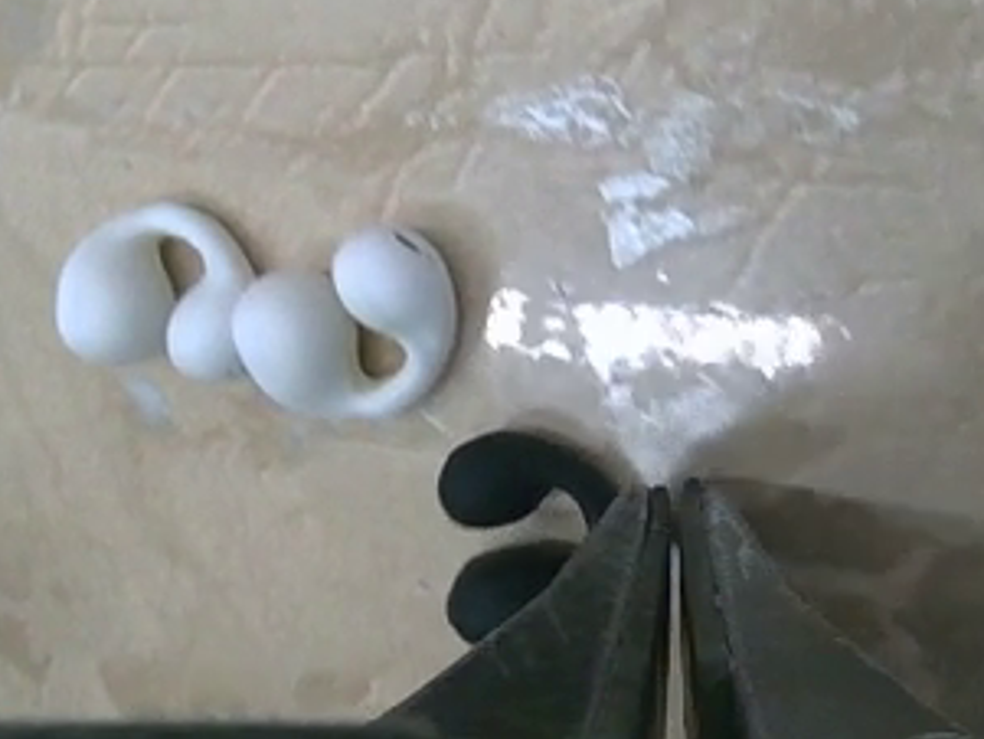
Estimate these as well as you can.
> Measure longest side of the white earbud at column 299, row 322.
2.7 cm.
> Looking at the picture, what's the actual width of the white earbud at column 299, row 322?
1.8 cm.
